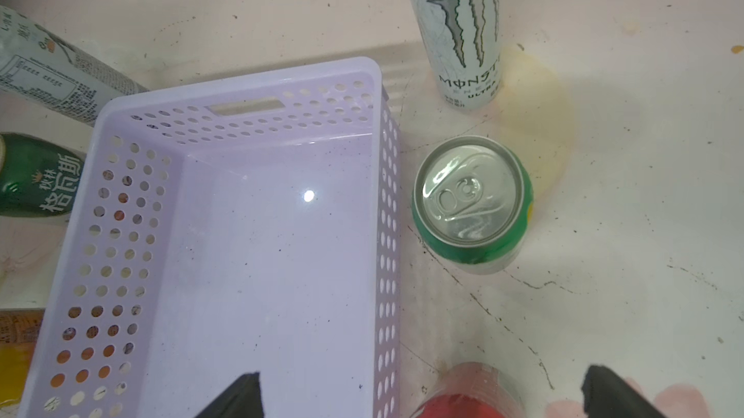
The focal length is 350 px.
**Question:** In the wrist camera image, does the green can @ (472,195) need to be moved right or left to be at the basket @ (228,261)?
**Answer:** left

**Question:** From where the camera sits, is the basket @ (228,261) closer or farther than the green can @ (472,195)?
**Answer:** farther

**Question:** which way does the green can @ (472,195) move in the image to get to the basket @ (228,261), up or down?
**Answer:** down

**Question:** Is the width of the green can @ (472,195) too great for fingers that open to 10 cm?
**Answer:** nope

